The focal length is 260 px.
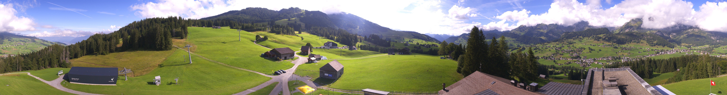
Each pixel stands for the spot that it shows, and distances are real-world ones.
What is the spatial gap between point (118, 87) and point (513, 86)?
50145 millimetres

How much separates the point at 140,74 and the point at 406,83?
45349mm

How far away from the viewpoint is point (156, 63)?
4938 cm

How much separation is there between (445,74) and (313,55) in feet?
120

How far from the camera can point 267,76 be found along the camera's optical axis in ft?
147

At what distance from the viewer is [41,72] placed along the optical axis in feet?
149

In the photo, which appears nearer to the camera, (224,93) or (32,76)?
(224,93)

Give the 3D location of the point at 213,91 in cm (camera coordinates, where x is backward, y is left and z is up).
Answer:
(-3472, 2042, -593)

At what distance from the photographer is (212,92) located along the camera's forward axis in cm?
3397

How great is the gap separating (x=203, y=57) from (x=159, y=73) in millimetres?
12296

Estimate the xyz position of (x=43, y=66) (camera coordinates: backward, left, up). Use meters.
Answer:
(-50.00, 62.63, -3.80)

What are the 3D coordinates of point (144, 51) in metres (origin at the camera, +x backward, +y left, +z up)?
(-59.22, 50.84, -1.00)

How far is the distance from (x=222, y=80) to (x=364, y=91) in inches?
1003

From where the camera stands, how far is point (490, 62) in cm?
3938

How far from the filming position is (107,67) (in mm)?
49406

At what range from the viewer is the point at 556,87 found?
2414 cm

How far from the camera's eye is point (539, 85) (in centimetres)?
3809

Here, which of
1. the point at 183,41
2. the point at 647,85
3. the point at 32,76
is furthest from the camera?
the point at 183,41

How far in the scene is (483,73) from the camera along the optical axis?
96.0 ft

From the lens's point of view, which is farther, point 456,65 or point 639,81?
point 456,65

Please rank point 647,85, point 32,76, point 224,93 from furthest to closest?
point 32,76, point 224,93, point 647,85

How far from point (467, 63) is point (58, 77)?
213 feet

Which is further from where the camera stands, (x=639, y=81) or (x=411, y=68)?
(x=411, y=68)
